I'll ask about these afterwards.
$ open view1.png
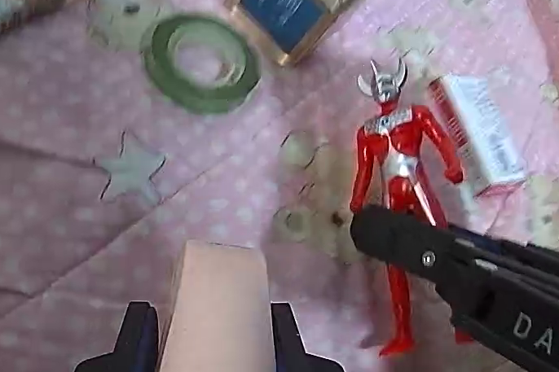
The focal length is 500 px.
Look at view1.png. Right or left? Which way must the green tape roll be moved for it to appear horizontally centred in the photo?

right

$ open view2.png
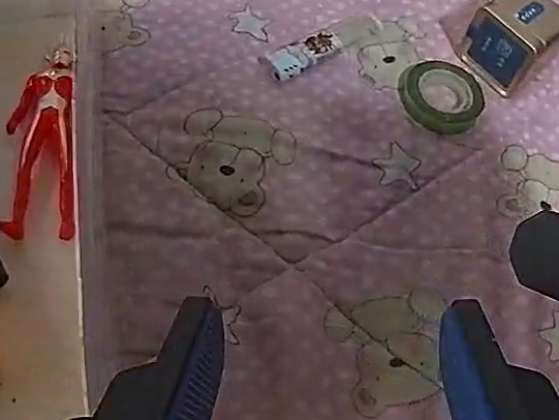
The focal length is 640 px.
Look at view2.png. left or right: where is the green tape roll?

right

